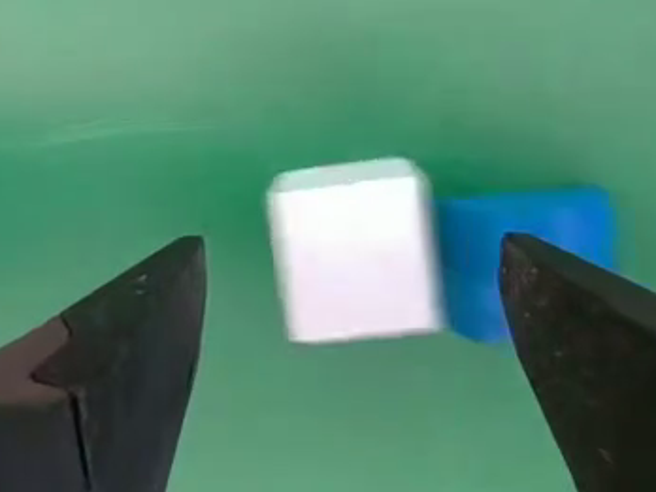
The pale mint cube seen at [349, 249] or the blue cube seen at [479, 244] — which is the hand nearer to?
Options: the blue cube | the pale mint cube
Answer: the pale mint cube
